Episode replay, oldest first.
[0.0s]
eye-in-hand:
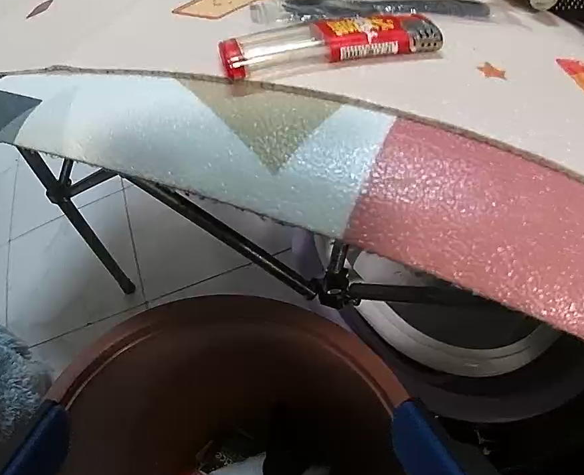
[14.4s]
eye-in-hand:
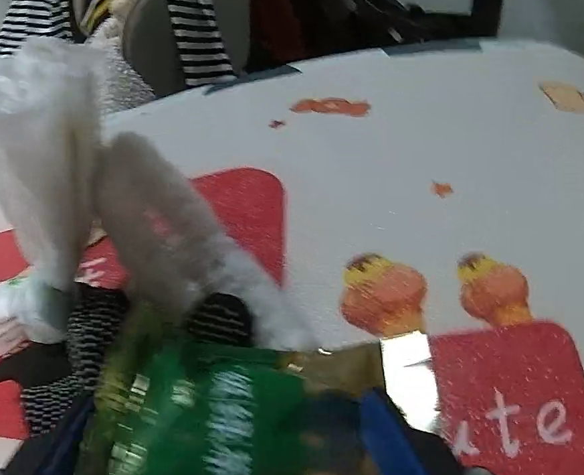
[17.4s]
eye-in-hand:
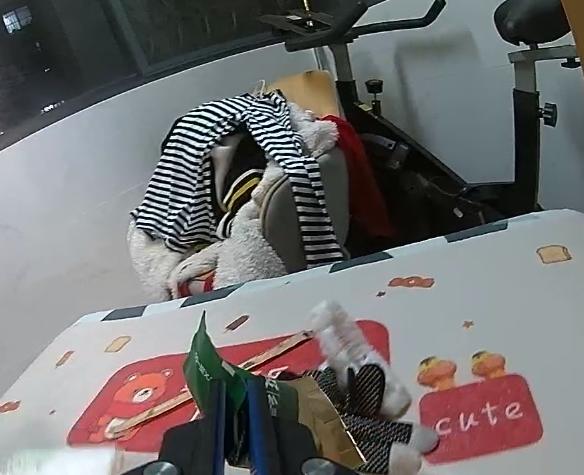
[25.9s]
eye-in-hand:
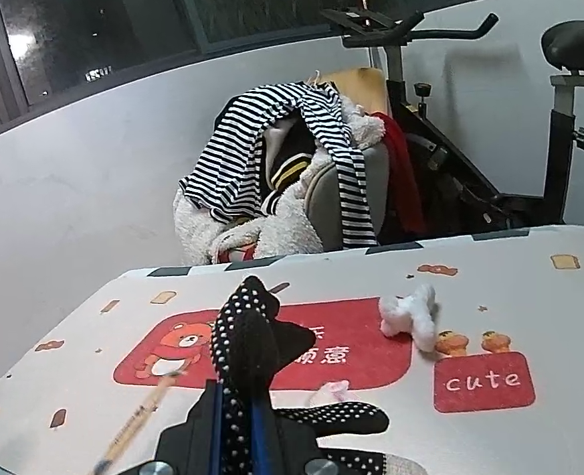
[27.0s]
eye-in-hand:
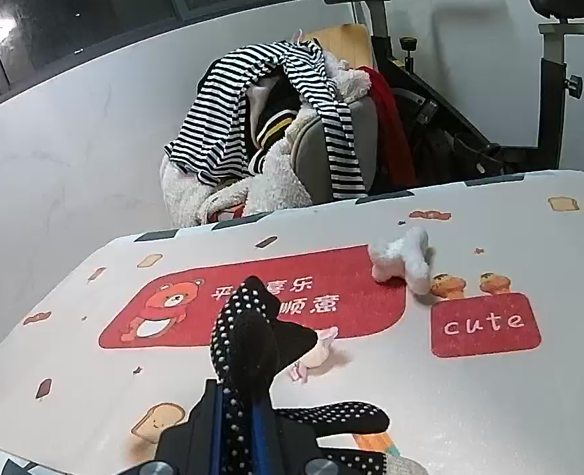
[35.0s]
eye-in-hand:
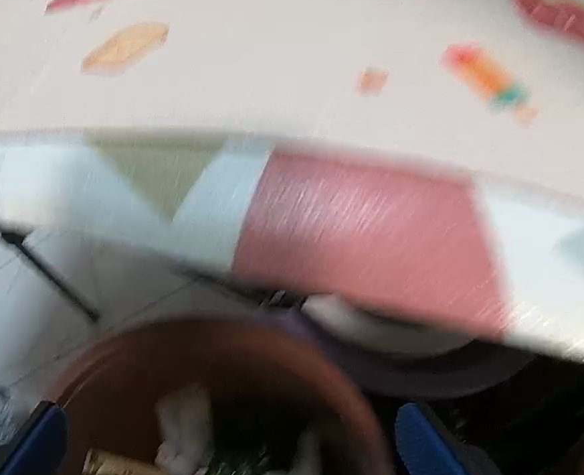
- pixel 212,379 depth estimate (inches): 13
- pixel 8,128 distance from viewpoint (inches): 7
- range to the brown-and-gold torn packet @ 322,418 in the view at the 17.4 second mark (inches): 6
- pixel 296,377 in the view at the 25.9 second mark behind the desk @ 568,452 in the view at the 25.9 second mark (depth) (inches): 7
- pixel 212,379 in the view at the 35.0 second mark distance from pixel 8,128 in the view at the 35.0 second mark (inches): 10
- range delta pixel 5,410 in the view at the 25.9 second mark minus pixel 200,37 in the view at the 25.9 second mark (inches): -39
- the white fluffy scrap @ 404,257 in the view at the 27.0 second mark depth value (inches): 15
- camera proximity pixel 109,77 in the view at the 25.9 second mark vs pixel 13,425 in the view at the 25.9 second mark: pixel 13,425 in the view at the 25.9 second mark
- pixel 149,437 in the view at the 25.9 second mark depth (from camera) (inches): 14
